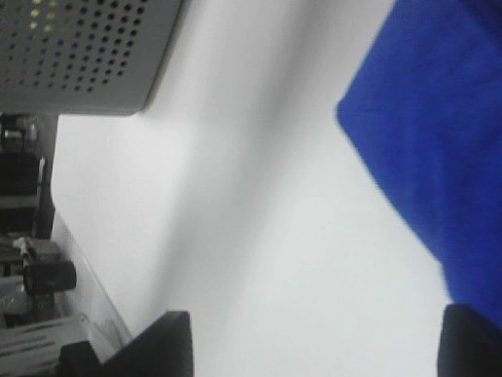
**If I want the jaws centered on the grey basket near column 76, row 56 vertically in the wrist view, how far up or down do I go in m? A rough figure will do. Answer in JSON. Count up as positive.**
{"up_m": 0.05}

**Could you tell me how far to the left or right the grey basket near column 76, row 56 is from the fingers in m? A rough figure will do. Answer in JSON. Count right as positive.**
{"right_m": -0.18}

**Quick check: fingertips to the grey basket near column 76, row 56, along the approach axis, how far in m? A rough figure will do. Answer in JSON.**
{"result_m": 0.32}

